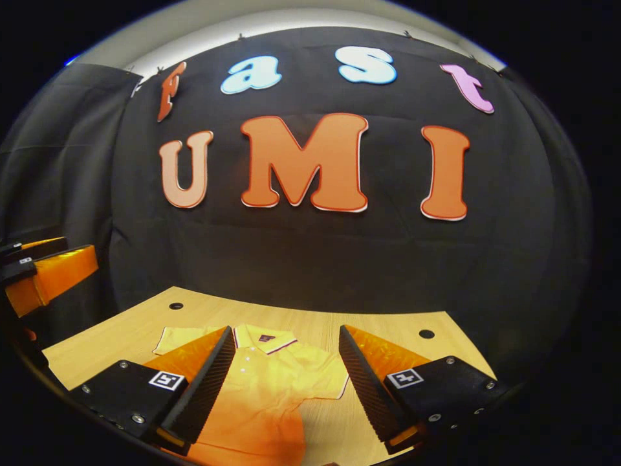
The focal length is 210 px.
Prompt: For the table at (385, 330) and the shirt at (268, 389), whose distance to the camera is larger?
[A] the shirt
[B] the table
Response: [B] the table

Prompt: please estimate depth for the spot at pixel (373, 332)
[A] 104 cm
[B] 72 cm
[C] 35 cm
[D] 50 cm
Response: [D] 50 cm

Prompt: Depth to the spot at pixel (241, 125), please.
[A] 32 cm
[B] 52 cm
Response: [B] 52 cm

